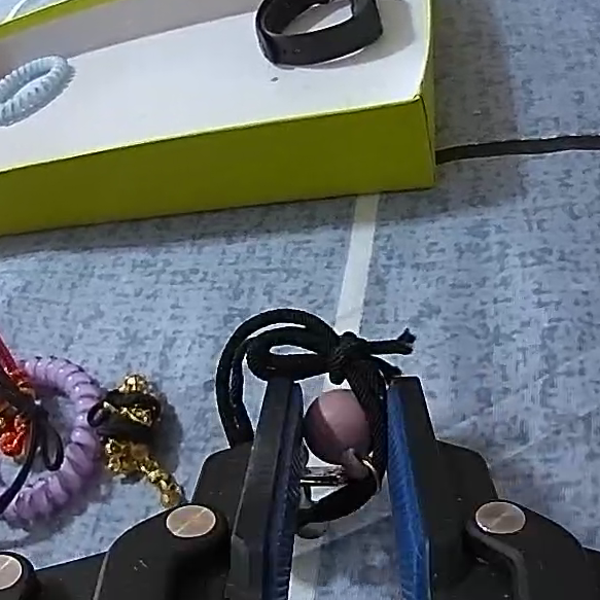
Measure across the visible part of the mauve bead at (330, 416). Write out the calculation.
Real size ≈ 1.2 cm
Opposite edges: (321, 392), (345, 452)
Apparent size = √((345 - 321)² + (452 - 392)²) = 65 px
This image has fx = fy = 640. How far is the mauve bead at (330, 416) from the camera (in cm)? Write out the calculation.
Depth = focal length × real size / apparent size = 640 × 1.2 / 65 = 11.8 cm
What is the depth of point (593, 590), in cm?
6.2
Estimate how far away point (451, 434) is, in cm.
13.7
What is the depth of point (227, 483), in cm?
8.8
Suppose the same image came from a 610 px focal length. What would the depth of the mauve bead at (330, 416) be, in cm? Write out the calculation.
Depth = focal length × real size / apparent size = 610 × 1.2 / 65 = 11.3 cm
